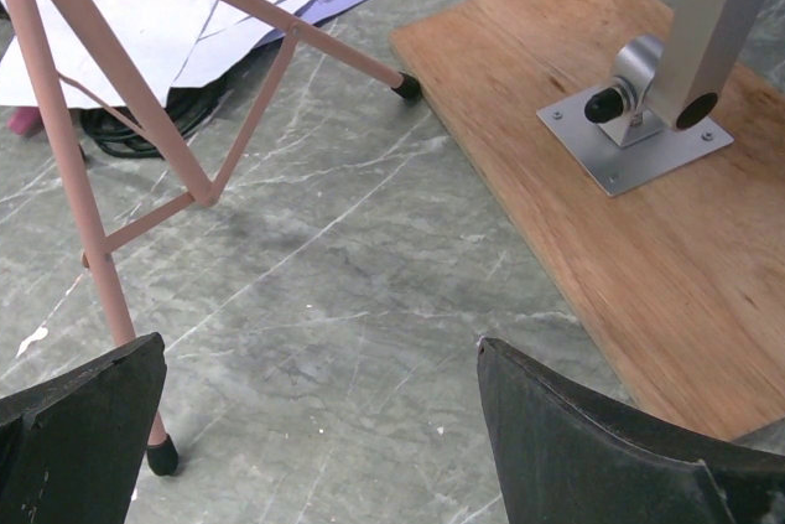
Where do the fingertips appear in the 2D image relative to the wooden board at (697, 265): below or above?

below

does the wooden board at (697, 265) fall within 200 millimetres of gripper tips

no

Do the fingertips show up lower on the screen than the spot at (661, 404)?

no

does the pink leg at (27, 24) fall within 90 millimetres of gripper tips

no

